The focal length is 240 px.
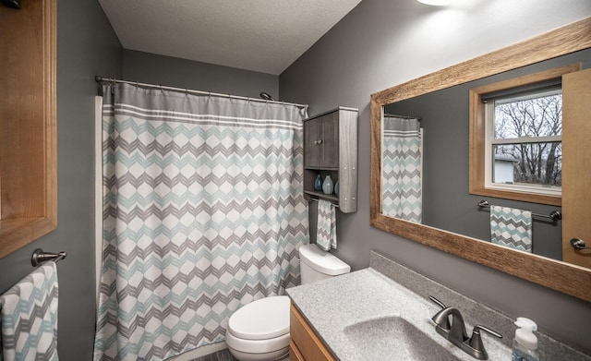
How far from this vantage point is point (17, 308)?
678 mm

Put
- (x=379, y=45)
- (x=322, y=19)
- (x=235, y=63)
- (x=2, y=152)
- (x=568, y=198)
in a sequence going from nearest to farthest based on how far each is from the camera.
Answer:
1. (x=568, y=198)
2. (x=2, y=152)
3. (x=379, y=45)
4. (x=322, y=19)
5. (x=235, y=63)

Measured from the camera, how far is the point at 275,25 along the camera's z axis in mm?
1759

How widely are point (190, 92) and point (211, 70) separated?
2.78 feet

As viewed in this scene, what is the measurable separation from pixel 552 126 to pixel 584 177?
0.56ft

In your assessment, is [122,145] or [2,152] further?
[122,145]

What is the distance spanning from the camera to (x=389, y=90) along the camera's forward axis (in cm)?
128

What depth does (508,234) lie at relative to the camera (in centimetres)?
83

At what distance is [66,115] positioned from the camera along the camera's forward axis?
112cm

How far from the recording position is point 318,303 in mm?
1048

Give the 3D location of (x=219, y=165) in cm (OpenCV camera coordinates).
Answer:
(-58, -11, 182)

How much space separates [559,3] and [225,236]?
2.01 m

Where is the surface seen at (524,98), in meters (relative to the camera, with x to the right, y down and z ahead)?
(0.76, -0.27, 0.80)

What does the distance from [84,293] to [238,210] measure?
1002mm

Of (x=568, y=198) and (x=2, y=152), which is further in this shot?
(x=2, y=152)

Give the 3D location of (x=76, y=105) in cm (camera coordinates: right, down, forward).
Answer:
(-111, -38, 122)

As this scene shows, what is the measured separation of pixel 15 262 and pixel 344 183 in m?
1.44

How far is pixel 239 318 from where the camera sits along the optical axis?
1494mm

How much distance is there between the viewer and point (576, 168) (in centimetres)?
68

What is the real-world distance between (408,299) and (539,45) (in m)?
1.04

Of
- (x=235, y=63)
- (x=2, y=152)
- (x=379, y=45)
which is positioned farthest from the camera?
(x=235, y=63)

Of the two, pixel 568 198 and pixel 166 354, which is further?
pixel 166 354

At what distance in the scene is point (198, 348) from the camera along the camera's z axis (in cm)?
181
